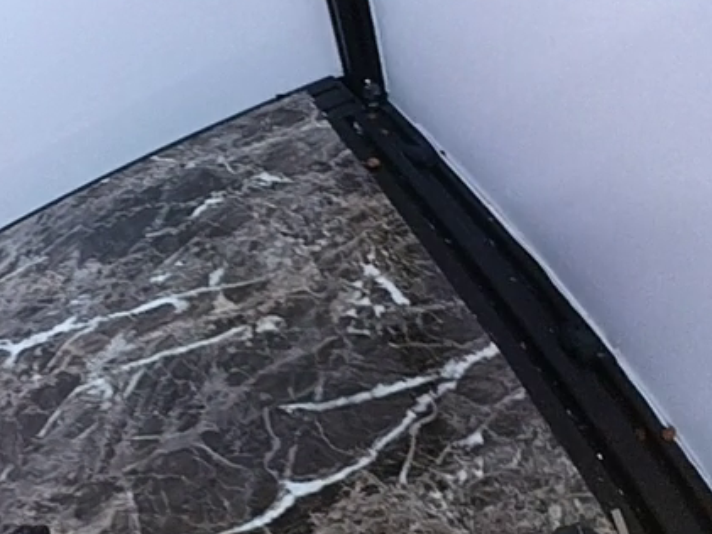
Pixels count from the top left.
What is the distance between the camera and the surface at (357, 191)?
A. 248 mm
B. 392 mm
B

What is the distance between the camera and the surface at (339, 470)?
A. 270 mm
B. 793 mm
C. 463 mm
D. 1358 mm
A

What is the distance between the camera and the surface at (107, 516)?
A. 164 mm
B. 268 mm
B

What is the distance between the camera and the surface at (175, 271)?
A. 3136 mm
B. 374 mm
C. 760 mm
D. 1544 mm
B

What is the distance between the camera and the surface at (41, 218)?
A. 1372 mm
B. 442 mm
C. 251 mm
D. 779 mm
B

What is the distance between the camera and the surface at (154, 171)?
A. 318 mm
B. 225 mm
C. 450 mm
C

